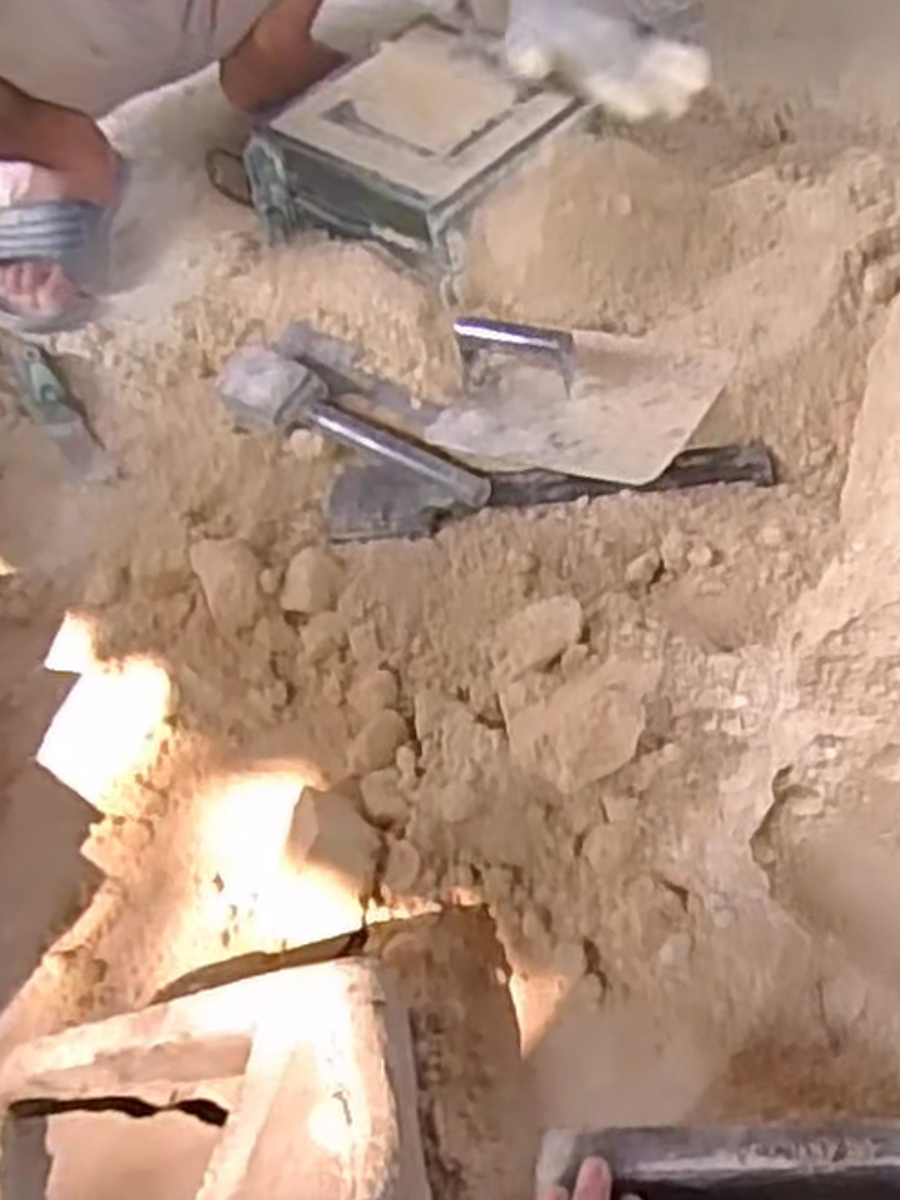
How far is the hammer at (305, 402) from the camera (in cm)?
95.5
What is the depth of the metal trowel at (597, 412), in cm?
92.0
